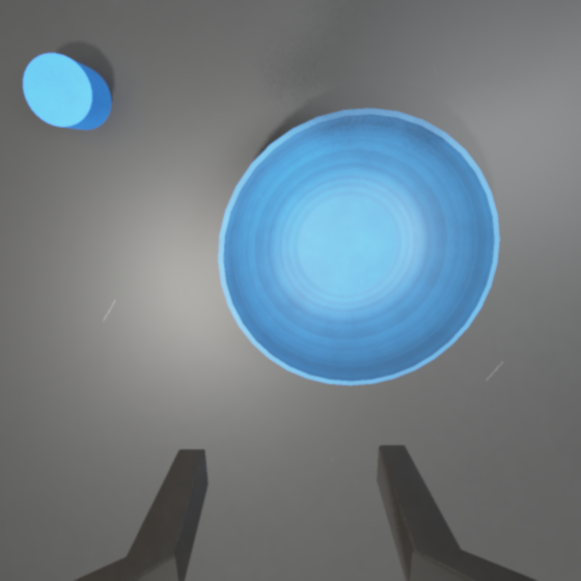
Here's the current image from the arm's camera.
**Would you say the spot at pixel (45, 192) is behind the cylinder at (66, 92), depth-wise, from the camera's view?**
Yes

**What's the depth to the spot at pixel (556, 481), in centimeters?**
36.7 cm

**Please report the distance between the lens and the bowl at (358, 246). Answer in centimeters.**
28.9 cm

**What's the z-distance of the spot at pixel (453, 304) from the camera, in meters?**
0.273 m

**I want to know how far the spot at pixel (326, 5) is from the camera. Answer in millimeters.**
246 mm

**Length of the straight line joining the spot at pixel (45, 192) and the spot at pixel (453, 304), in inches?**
11.2 in

